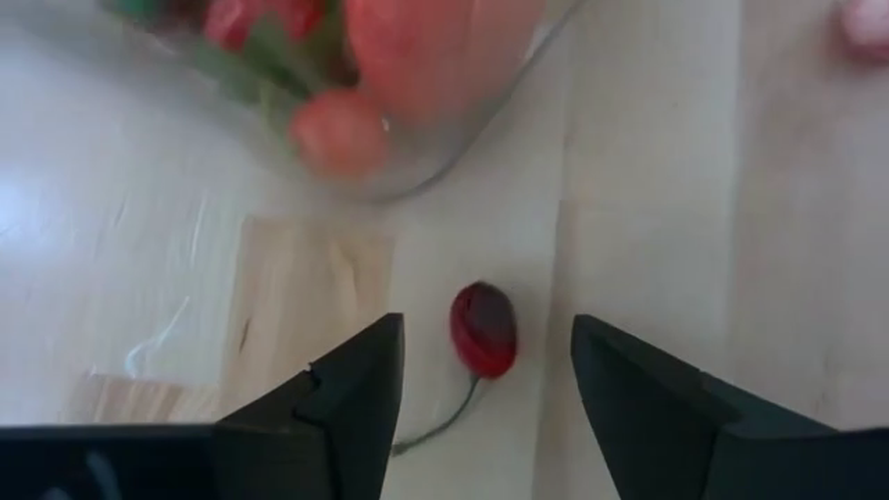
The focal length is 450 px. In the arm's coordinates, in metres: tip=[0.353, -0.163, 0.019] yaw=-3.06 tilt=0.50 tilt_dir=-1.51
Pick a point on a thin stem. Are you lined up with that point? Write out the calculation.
Thin stem: at (460, 410)
Spot straight below the gripper: (489, 333)
Offset right in the image ≈ -0.007 m
Offset up in the image ≈ -0.021 m
Image right, in the arm's axes = (cos(yaw), sin(yaw)) = (cos(-3.06), sin(-3.06)) = (-0.997, -0.082)
Image up, in the arm's axes = (-sin(yaw), cos(yaw)) = (0.082, -0.997)
Move = offset right × image right + offset up × image up = -0.007 × (-0.997, -0.082) + (-0.021) × (0.082, -0.997) = (0.005, 0.022) m
New position = tip + move = (0.353, -0.163) + (0.005, 0.022) = (0.358, -0.141) m
Distance to move = √(0.005² + 0.022²) = 0.023 m
Lined up (within 0.02 m)? 0.023 ≥ 0.02, so no
